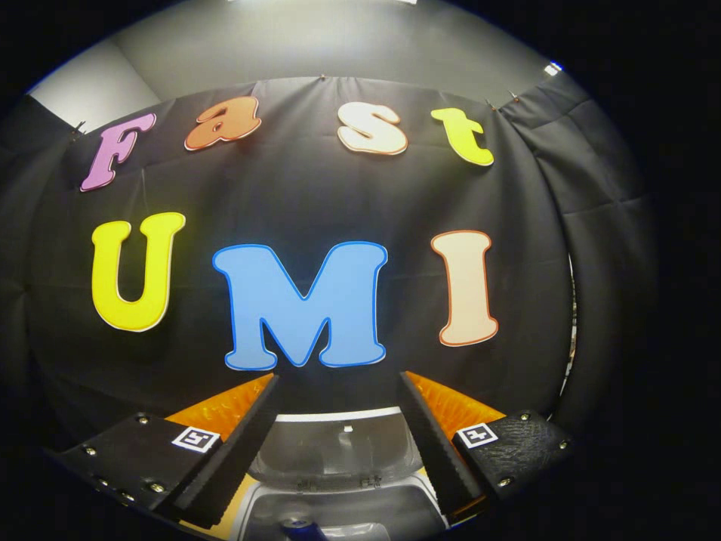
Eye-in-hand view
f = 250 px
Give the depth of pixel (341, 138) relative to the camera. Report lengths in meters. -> 0.505 m.
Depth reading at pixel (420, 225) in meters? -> 0.509 m.
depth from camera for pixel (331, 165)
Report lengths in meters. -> 0.491 m.
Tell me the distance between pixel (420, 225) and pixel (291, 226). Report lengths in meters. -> 0.273 m.
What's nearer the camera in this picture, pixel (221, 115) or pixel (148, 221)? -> Pixel (148, 221).
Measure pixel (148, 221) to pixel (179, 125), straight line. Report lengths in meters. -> 0.351 m.
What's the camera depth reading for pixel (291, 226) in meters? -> 0.454 m.
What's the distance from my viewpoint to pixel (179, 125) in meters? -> 0.412 m.
